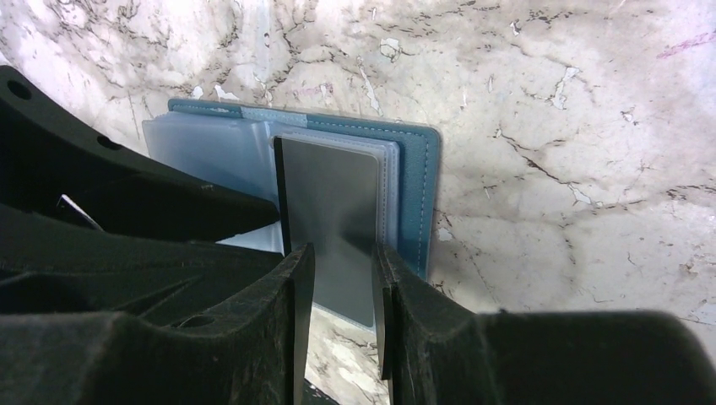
estimated depth of the surface at (449,307) ... 8.2 centimetres
depth at the surface at (474,173) ... 13.1 centimetres
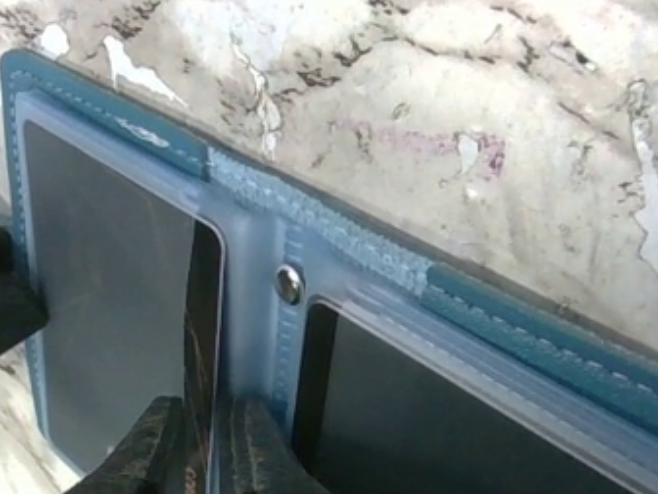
estimated depth of the surface at (159,242) ... 14.6 centimetres
depth at the surface at (73,475) ... 21.6 centimetres
